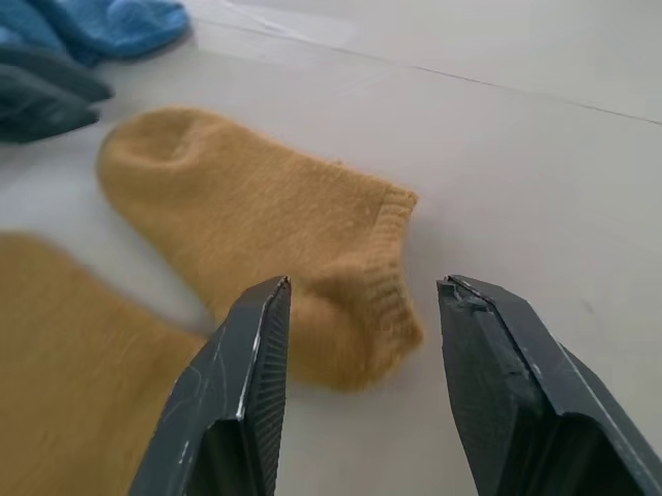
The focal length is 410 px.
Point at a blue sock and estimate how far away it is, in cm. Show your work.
Pixel: (114, 28)
Edges: (56, 28), (187, 28)
Apparent size = 187 − 56 = 131 px
Real size ≈ 8.2 cm
Depth = focal length × real size ÷ apparent size = 410 × 8.2 ÷ 131 = 25.7 cm
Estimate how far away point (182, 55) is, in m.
0.278
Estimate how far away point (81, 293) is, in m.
0.161
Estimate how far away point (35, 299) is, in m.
0.160
